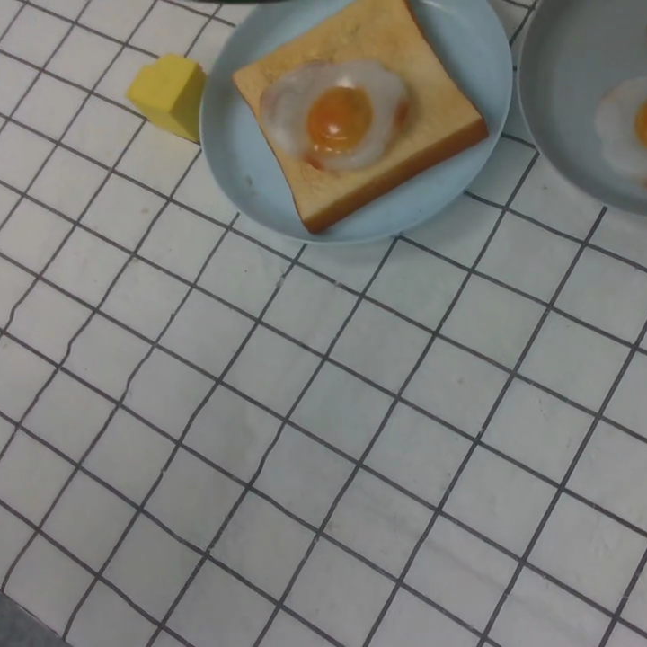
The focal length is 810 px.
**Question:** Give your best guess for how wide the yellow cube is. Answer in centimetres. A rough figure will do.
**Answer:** 4 cm

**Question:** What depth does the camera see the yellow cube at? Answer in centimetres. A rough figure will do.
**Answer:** 48 cm

